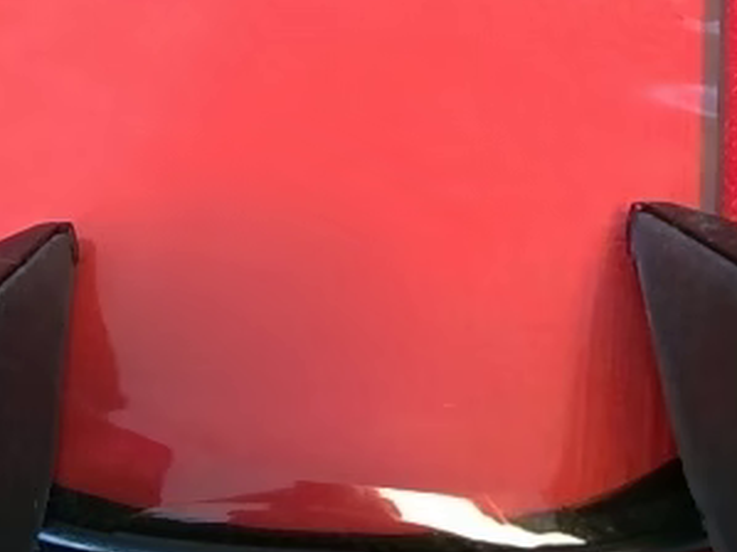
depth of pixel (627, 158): 14.3 centimetres
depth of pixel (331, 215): 13.6 centimetres
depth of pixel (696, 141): 14.5 centimetres
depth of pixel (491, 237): 13.6 centimetres
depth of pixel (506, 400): 12.4 centimetres
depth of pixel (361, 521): 11.5 centimetres
